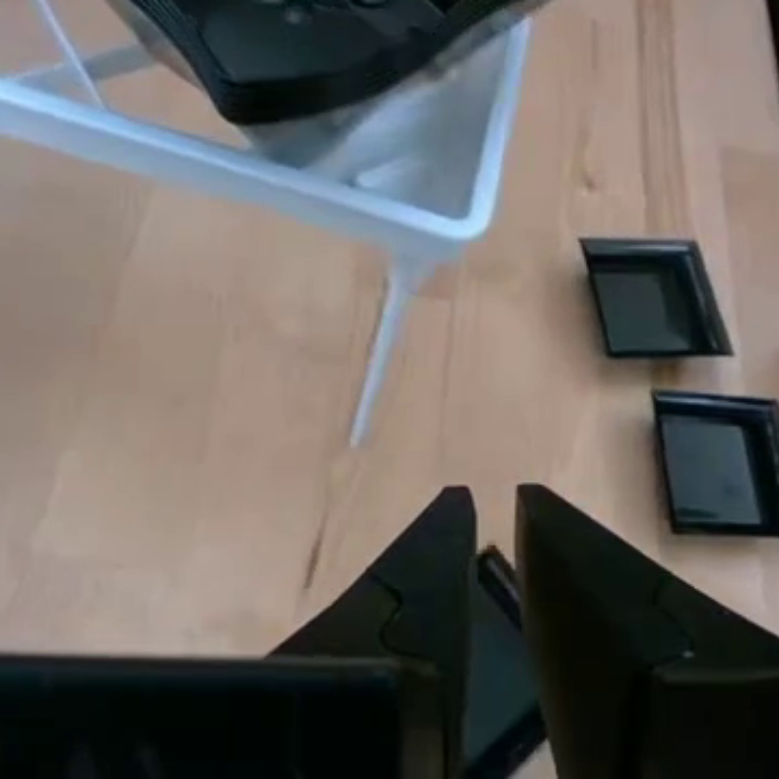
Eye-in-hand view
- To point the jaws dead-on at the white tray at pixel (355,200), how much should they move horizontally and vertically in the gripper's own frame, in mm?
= 20 left and 45 up
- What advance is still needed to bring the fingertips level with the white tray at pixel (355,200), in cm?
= 4.8
